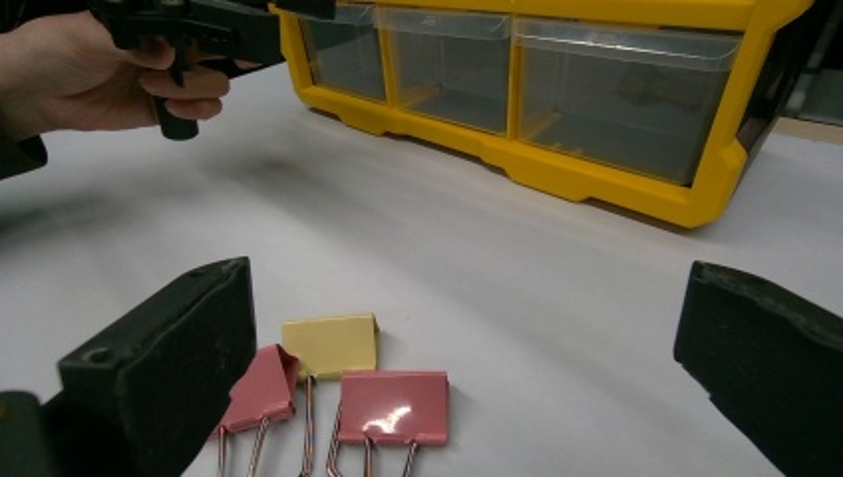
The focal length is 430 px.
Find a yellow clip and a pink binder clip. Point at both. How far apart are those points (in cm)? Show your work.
Yellow clip: pixel (333, 342), depth ≈ 19.0 cm
Pink binder clip: pixel (394, 404), depth ≈ 16.6 cm
Offset in the image plane ≈ 3.4 cm
Depth offset = 19.0 − 16.6 = 2.4 cm
Straight-line distance = √(offset in the image plane² + depth offset²) = √(3.4² + 2.4²) = 4.2 cm
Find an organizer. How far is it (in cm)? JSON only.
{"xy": [589, 92], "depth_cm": 25.3}
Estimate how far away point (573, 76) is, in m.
0.253
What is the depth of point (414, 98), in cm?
35.2
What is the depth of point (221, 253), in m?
0.272
